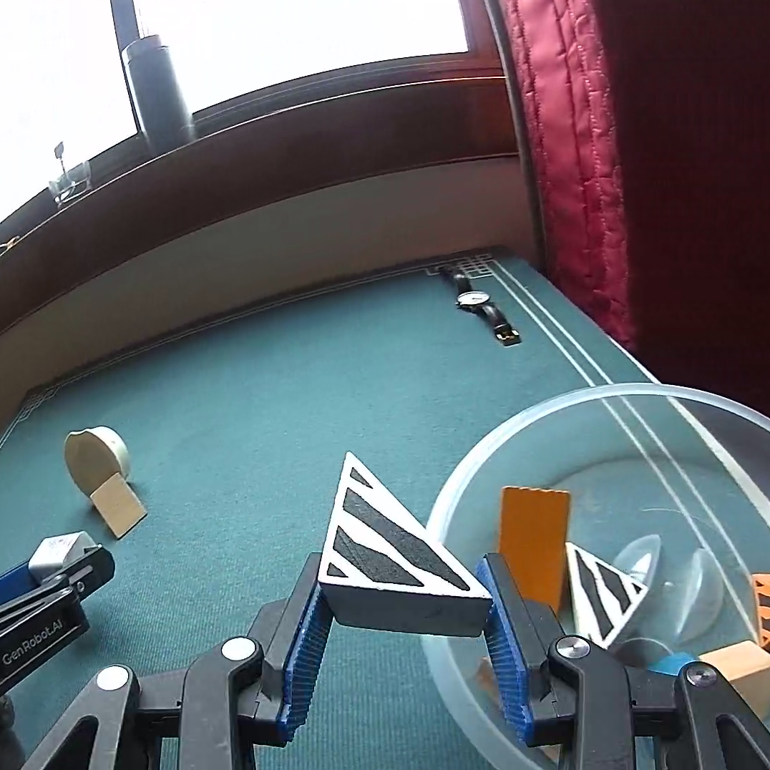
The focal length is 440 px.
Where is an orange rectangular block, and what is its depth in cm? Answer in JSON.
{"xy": [533, 541], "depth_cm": 17.5}
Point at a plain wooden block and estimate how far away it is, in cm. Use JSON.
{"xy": [741, 671], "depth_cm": 12.1}
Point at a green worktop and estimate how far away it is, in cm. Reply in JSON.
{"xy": [279, 405], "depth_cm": 34.2}
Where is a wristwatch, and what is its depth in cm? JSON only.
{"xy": [483, 306], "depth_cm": 37.5}
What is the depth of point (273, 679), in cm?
7.0
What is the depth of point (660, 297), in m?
0.31
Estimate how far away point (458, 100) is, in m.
0.41
